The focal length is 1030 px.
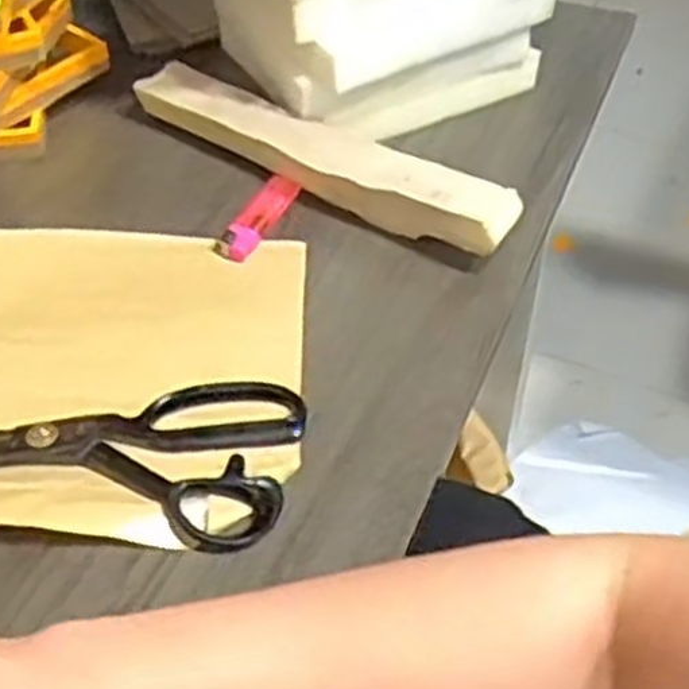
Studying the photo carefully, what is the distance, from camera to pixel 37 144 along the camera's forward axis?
27.92 inches

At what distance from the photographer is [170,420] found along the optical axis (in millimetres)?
536

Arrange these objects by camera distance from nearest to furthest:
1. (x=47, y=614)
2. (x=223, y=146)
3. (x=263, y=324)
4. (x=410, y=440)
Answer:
(x=47, y=614)
(x=410, y=440)
(x=263, y=324)
(x=223, y=146)

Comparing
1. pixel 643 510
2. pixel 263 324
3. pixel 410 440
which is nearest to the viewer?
pixel 410 440

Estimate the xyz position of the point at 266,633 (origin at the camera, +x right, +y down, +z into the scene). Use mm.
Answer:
(-29, 107, 385)

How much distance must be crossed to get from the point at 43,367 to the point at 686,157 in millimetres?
1566

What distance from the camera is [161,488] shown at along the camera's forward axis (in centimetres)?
50.2

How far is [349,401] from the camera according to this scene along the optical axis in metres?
0.555

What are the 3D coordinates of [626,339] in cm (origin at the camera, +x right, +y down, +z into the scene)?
(44.2, -0.9, 165.7)

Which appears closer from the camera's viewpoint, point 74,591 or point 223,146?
point 74,591

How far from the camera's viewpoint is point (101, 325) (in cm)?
58.1

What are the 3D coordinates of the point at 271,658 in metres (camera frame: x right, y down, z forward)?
(-0.027, 0.116, 0.381)

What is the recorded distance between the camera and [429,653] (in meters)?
0.382

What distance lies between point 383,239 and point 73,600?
0.972 ft

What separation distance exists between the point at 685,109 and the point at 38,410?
169.5cm

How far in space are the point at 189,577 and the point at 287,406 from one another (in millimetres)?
111

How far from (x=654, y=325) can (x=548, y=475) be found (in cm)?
40.0

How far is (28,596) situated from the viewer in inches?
18.65

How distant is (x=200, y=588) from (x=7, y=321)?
0.686 ft

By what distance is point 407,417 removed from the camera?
0.546 metres

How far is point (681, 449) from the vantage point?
4.986 ft

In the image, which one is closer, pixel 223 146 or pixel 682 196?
pixel 223 146

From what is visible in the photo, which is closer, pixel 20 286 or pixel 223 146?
pixel 20 286
